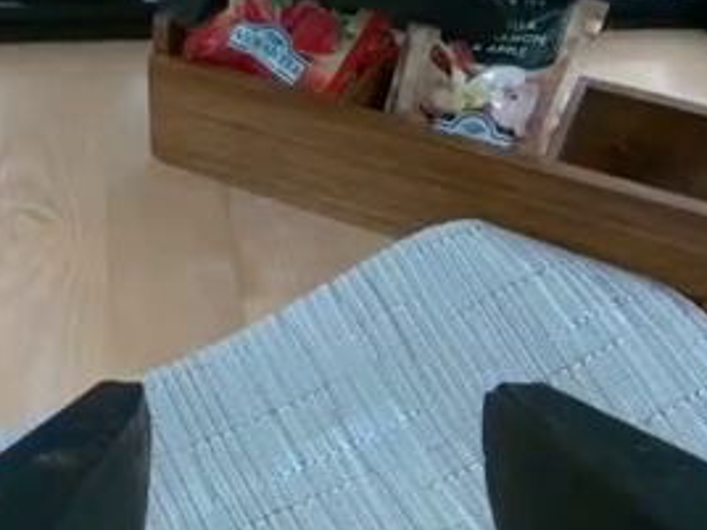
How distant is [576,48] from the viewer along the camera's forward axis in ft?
1.12

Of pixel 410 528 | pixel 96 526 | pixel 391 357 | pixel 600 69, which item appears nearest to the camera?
pixel 96 526

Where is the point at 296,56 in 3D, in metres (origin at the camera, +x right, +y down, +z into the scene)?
(-0.023, -0.081, 0.332)

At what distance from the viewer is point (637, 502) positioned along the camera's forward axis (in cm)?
7.6

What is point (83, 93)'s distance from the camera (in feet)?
1.32

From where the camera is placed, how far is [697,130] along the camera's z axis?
1.143 feet

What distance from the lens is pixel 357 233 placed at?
34.3cm

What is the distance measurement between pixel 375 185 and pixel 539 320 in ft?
0.27

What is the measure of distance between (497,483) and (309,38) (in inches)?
10.21

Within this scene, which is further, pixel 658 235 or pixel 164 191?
pixel 164 191

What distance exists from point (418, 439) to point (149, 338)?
9.5 cm

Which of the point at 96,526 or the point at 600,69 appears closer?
the point at 96,526

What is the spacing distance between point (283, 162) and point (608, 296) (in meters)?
0.13

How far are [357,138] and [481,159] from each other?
0.05 metres

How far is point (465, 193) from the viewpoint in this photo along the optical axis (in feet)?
1.06

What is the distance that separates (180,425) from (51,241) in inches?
4.15

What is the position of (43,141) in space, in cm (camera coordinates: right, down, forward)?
(-14.0, -5.6, 36.9)

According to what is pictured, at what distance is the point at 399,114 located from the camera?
1.065 ft

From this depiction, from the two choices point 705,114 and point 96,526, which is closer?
point 96,526

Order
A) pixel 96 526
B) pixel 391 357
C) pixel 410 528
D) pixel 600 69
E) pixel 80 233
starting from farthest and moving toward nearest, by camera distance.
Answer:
pixel 600 69
pixel 80 233
pixel 391 357
pixel 410 528
pixel 96 526

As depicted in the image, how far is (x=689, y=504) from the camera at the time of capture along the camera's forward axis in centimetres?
7.5

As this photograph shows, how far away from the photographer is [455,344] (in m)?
0.29

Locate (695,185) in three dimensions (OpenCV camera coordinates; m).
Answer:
(0.133, -0.031, 0.357)
